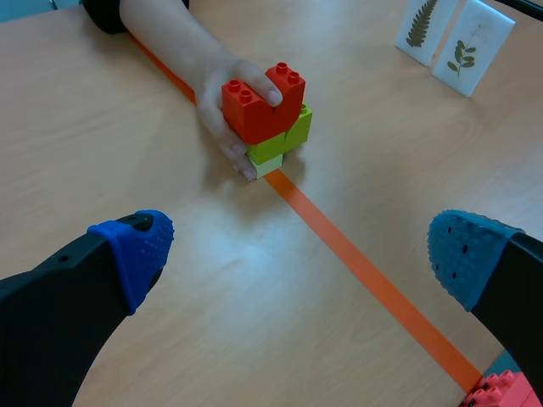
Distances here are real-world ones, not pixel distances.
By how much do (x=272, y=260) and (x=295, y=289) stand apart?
0.031 meters

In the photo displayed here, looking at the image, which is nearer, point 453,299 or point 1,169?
point 453,299

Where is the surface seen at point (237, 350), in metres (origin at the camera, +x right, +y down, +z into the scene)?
(-0.027, 0.102, 0.241)

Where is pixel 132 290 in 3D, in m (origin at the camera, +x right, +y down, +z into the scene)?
(-0.039, 0.022, 0.092)

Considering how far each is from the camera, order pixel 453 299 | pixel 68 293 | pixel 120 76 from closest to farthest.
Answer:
pixel 68 293 → pixel 453 299 → pixel 120 76

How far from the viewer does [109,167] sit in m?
0.323

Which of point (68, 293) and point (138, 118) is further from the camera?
point (138, 118)

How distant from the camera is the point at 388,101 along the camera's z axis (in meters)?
0.400

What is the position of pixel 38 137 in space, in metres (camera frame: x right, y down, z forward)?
(-0.241, -0.074, 0.338)

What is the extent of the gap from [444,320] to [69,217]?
32.5 centimetres

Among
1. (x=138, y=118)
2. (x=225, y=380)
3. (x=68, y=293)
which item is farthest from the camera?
(x=138, y=118)

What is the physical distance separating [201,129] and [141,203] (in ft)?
0.350

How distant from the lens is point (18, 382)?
0.061m

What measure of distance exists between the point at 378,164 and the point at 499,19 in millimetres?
206

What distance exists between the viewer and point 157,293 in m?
0.259

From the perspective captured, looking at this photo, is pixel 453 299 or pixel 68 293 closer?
pixel 68 293

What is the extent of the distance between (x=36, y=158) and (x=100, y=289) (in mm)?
317

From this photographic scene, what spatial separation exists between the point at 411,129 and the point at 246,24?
280mm

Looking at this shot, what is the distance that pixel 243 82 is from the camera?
0.267 metres

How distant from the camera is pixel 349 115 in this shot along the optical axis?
1.255 feet

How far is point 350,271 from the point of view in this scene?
0.916 feet

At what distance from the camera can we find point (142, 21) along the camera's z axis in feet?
1.239

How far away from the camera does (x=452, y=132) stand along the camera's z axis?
0.377 meters
